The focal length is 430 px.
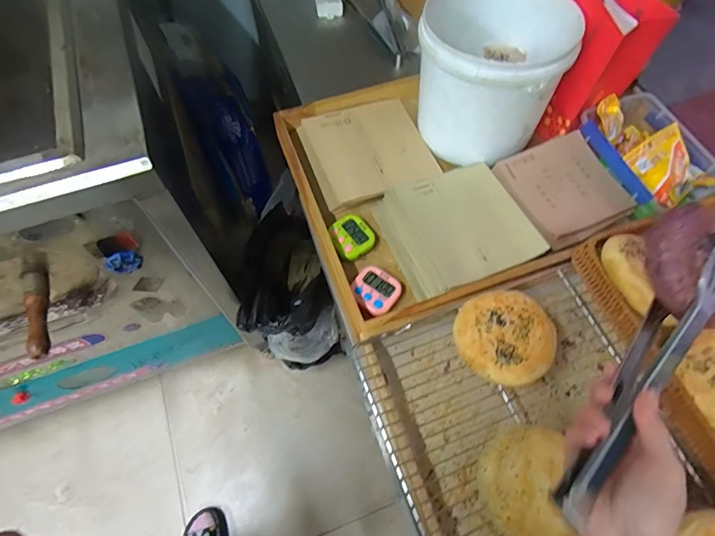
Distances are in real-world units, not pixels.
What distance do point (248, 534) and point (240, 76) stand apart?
1.381 m

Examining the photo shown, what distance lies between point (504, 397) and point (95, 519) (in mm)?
1252

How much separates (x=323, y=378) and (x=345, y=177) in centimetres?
81.3

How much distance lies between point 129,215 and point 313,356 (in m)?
0.618

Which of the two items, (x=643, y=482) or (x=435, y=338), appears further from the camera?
(x=435, y=338)

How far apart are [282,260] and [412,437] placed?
776 millimetres

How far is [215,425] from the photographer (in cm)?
130.7

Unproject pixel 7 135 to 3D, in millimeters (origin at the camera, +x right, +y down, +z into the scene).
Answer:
(-579, -220, 715)

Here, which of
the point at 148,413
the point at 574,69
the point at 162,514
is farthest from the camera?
the point at 148,413

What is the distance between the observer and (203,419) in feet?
4.298

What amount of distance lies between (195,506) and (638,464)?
1.222 meters

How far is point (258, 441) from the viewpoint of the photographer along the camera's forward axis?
4.214ft

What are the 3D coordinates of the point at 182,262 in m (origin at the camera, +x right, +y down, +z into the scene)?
(-0.335, -0.011, 0.828)

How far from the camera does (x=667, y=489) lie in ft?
0.938

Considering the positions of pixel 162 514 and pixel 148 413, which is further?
pixel 148 413

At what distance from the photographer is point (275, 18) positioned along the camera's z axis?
1.160 metres

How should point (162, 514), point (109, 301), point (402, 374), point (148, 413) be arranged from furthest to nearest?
point (148, 413), point (162, 514), point (109, 301), point (402, 374)

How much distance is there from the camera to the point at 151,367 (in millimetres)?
1180

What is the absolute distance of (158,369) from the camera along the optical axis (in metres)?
1.201

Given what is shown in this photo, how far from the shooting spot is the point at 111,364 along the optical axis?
3.534 ft

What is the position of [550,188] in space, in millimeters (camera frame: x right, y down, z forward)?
(289, -120, 649)

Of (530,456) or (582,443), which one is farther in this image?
(530,456)

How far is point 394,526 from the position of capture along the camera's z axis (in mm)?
1148
